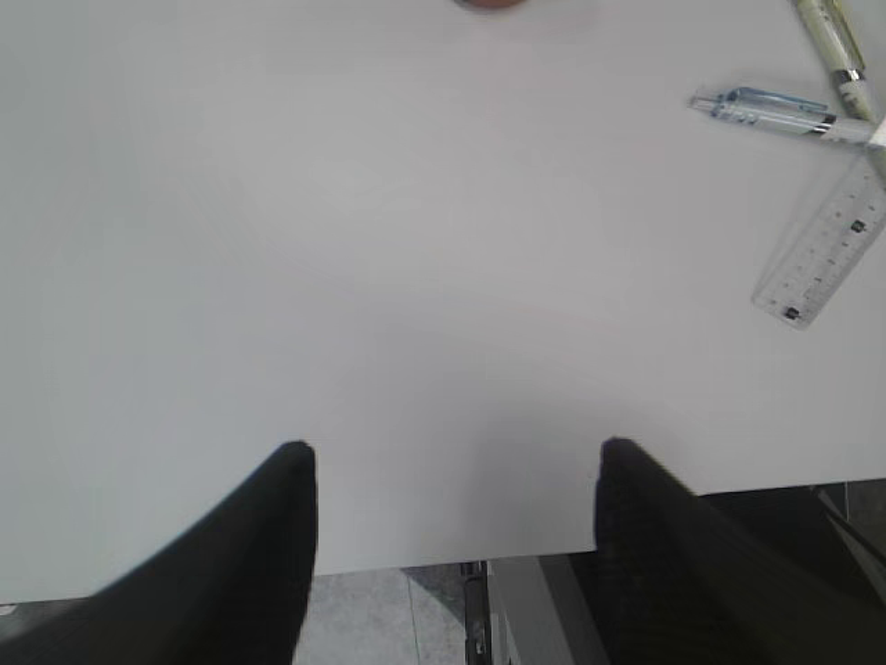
Find the left/right offset of the ruler at (827,252) relative to the tips of the gripper. Right 18.2cm.
Quick sanity check: is the blue pen at (775,112) closer than 50cm to the end effector tips? Answer yes or no. Yes.
what is distance of the ruler at (827,252) to the camera About 33.3cm.
